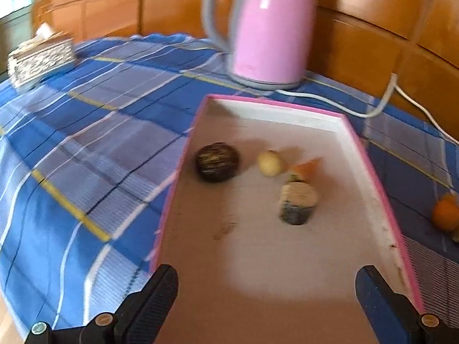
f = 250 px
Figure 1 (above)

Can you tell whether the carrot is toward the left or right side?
right
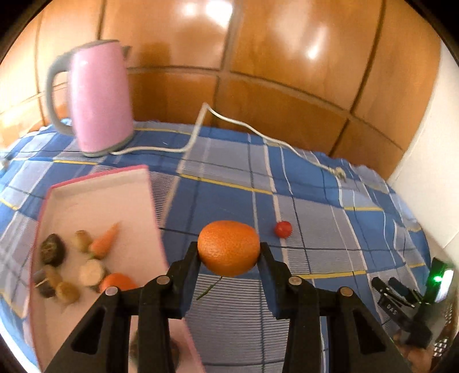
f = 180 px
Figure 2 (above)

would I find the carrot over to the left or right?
left
